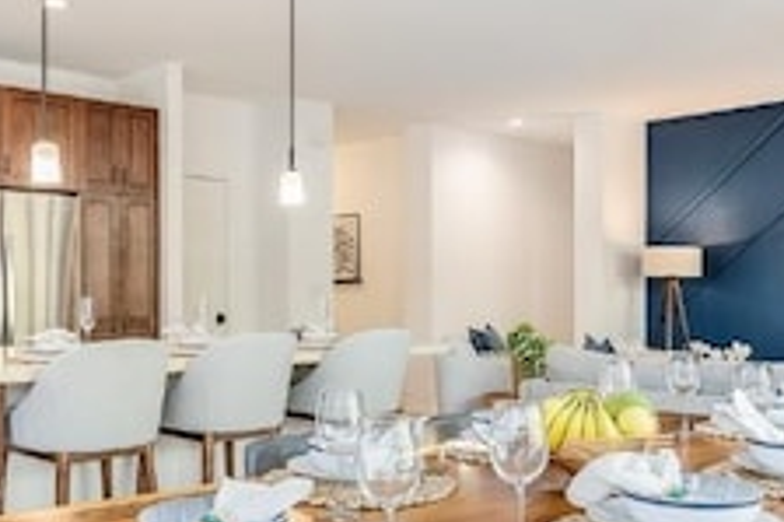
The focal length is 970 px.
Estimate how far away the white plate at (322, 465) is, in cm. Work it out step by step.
Edges: (288, 464), (356, 470)
Real size: about 12.1 cm
Size in pixels = sqrt((356 - 288)^2 + (470 - 464)^2) = 68 px
Depth = focal length * real size / size in pixels = 970 * 12.1 / 68 = 172.6 cm
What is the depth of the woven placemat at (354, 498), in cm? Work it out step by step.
Edges: (268, 478), (458, 479)
Real size: about 32.9 cm
Size in pixels = sqrt((458 - 268)^2 + (479 - 478)^2) = 190 px
Depth = focal length * real size / size in pixels = 970 * 32.9 / 190 = 168.0 cm
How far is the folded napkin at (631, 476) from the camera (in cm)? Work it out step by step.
Edges: (565, 490), (681, 470)
Real size: about 18.2 cm
Size in pixels = sqrt((681 - 565)^2 + (490 - 470)^2) = 118 px
Depth = focal length * real size / size in pixels = 970 * 18.2 / 118 = 149.6 cm
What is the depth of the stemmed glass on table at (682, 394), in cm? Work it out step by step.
Edges: (684, 349), (684, 433)
Real size: about 19.3 cm
Size in pixels = 433 - 349 = 84 px
Depth = focal length * real size / size in pixels = 970 * 19.3 / 84 = 222.9 cm
